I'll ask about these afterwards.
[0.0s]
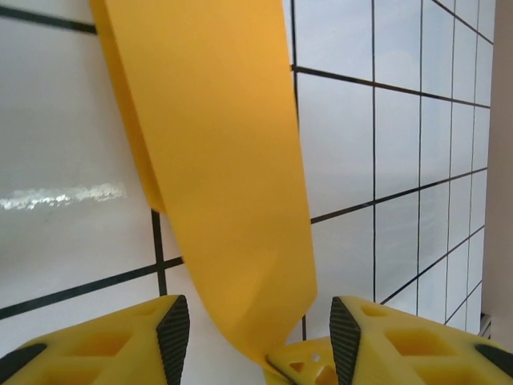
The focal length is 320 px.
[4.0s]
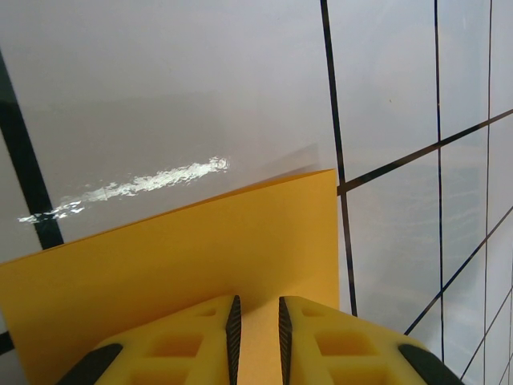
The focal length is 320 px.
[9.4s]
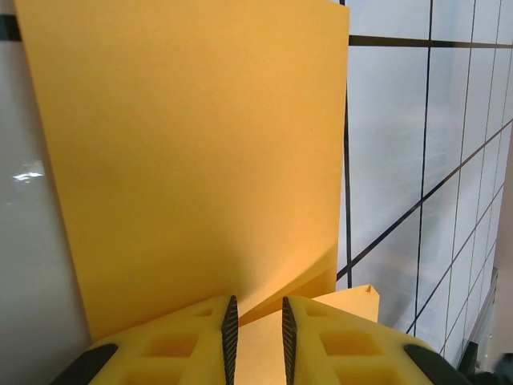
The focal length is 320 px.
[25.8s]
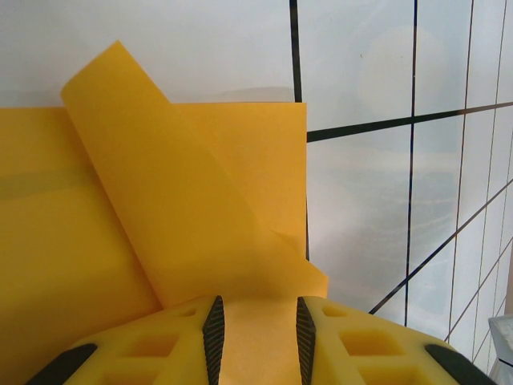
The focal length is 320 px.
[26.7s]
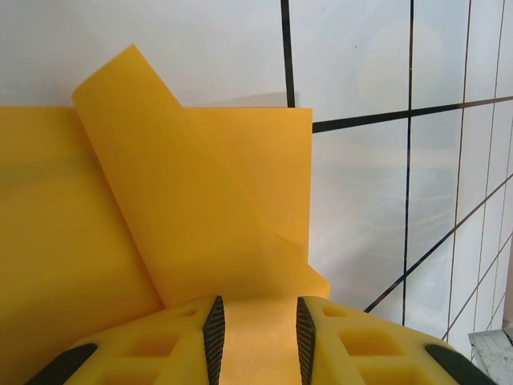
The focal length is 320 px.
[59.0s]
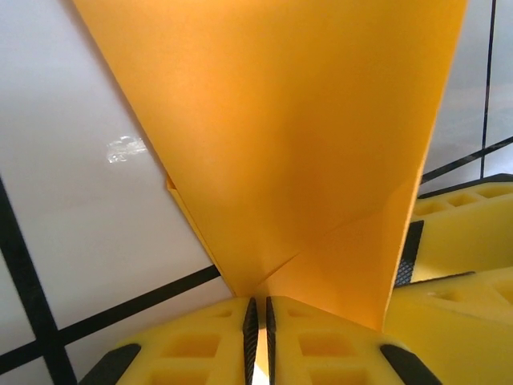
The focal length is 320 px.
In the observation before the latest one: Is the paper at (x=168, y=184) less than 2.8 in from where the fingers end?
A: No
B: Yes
B: Yes
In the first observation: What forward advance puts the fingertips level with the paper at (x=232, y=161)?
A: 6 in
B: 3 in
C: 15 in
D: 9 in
B: 3 in
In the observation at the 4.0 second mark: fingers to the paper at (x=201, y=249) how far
1 in
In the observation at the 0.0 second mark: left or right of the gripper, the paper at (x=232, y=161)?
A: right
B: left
B: left
